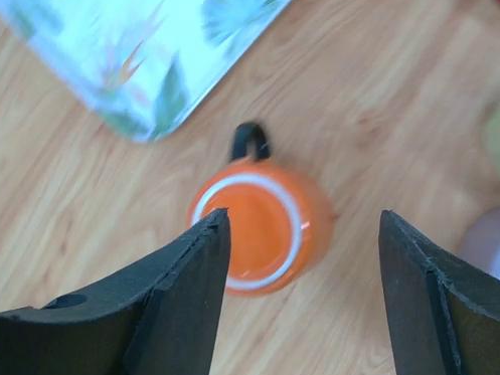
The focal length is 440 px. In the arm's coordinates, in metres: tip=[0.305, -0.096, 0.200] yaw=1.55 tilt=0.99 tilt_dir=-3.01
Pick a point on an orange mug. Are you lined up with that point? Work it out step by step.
Orange mug: at (274, 200)
Spot straight below the gripper: (356, 211)
Gap right in the picture ≈ -0.041 m
Gap up in the picture ≈ 0.008 m
Picture right, in the arm's axes = (cos(yaw), sin(yaw)) = (cos(1.55), sin(1.55)) = (0.021, 1.000)
Picture up, in the arm's axes = (-sin(yaw), cos(yaw)) = (-1.000, 0.021)
Move = gap right × picture right + gap up × picture up = -0.041 × (0.021, 1.000) + 0.008 × (-1.000, 0.021) = (-0.009, -0.041) m
New position = tip + move = (0.305, -0.096) + (-0.009, -0.041) = (0.296, -0.137) m
Length of the move = √((-0.009)² + (-0.041)²) = 0.042 m
Lined up (within 0.02 m)? 0.042 ≥ 0.02, so no
